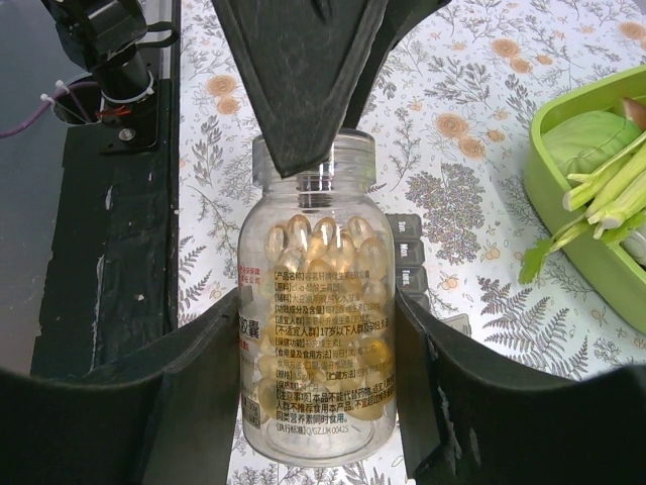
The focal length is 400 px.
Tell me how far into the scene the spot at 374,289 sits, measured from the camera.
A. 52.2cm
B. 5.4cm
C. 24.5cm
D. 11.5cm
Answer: D
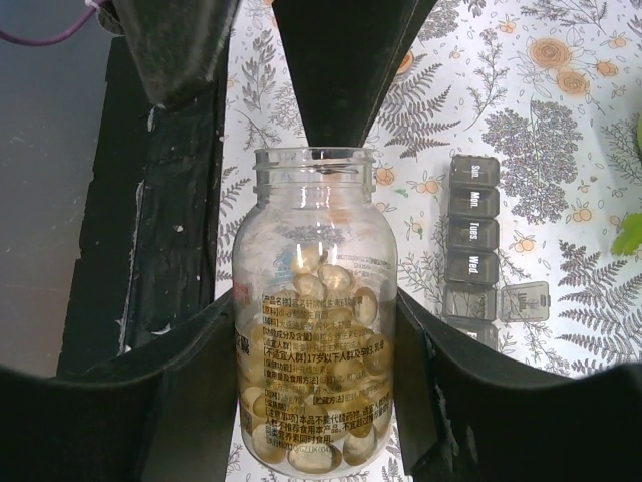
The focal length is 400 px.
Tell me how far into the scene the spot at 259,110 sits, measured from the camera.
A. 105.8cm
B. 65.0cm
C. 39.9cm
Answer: C
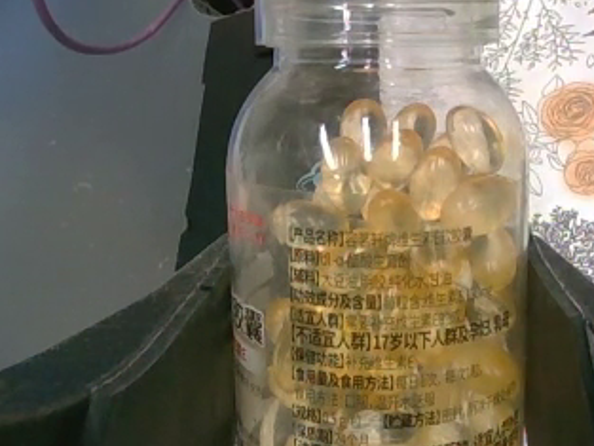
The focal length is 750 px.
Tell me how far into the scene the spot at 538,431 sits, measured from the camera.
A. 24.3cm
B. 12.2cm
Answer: B
